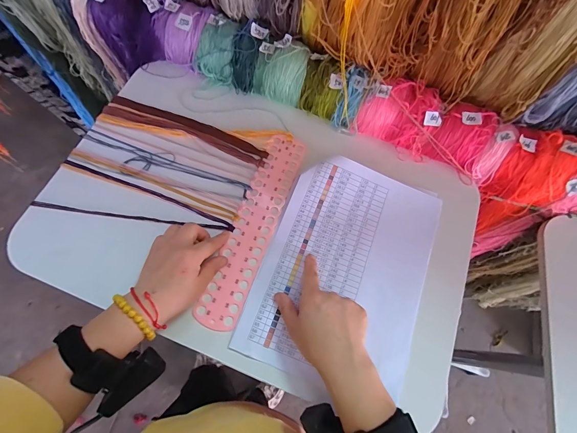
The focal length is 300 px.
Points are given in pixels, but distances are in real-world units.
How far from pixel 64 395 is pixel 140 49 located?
1.557 feet

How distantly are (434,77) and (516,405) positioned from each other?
1.492 m

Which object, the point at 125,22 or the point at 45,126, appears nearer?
the point at 125,22

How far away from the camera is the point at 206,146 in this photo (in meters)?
0.450

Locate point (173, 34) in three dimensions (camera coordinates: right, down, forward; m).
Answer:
(-0.174, -0.275, 0.449)

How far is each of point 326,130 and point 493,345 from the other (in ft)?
4.822

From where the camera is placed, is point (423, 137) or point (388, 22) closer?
point (388, 22)

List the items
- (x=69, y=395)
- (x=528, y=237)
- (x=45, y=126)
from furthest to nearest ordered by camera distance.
(x=45, y=126)
(x=528, y=237)
(x=69, y=395)

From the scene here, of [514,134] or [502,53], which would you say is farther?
[514,134]

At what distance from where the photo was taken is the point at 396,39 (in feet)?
1.233

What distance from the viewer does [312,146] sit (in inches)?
18.13

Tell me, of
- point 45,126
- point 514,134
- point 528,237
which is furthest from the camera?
point 45,126

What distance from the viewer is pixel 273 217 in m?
0.419

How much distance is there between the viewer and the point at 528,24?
323mm

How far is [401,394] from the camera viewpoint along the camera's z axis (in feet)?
1.171

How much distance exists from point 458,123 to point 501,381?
1.412m

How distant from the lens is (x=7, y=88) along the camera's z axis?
46.20 inches

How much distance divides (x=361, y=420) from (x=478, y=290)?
735 millimetres

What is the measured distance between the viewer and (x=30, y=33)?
1.855 feet

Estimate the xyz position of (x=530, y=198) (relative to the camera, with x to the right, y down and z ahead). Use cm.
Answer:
(36.9, -2.7, 45.4)

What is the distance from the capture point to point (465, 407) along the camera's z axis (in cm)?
122.7

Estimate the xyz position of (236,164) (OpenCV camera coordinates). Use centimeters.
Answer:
(-7.8, -7.8, 44.4)

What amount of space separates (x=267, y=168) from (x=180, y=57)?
0.225 meters
